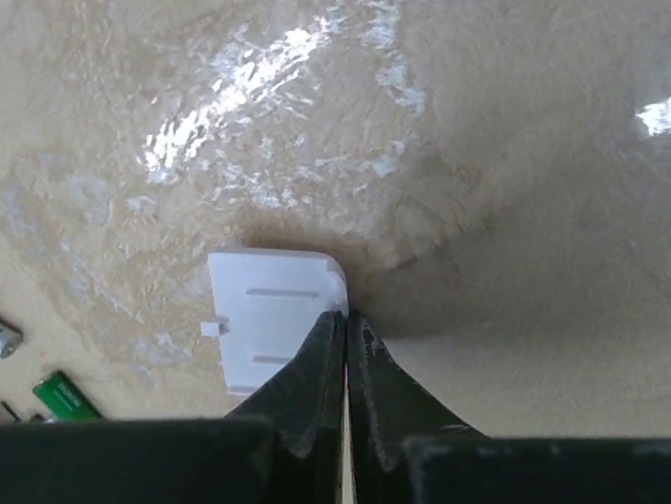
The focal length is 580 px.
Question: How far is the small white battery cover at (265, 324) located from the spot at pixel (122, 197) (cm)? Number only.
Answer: 5.3

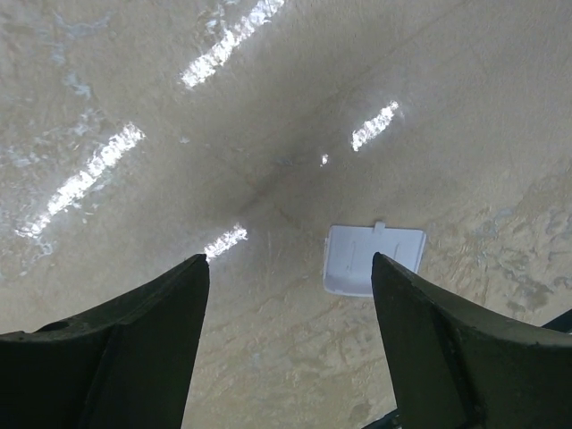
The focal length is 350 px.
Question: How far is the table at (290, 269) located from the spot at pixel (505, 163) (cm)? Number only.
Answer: 11.6

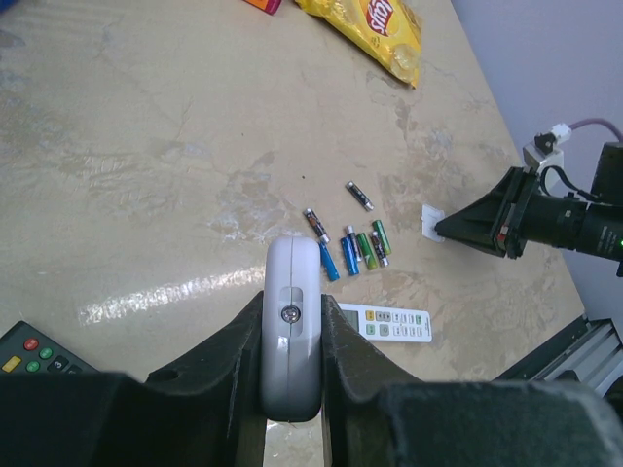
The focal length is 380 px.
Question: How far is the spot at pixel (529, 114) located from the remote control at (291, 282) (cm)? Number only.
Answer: 78.7

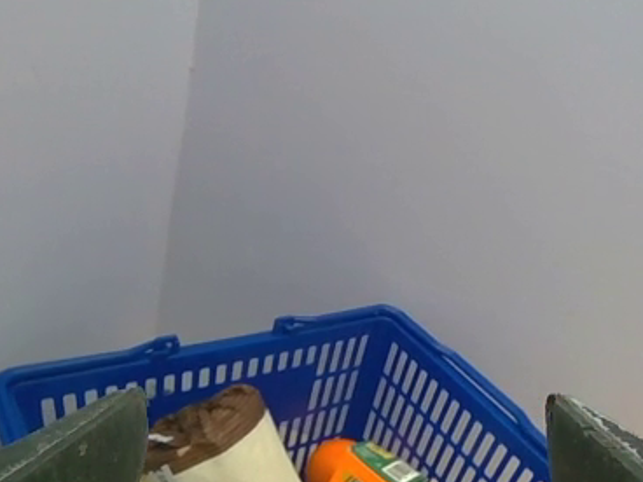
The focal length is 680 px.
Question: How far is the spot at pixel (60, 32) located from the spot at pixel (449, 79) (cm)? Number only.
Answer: 32.7

